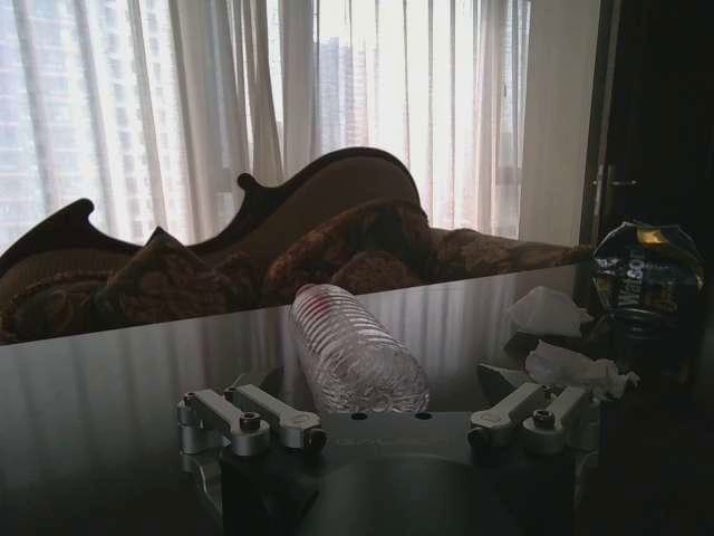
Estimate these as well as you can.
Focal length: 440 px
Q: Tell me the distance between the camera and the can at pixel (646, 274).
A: 0.45 metres
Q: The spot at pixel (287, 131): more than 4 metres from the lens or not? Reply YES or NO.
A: NO
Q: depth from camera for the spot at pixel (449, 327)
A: 0.46 metres
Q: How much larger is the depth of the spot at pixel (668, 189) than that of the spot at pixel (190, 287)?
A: 0.84 metres
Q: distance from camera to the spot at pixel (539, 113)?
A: 2.31 metres
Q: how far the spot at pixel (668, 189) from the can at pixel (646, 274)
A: 2.12 metres
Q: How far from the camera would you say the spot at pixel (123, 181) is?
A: 1.99 metres
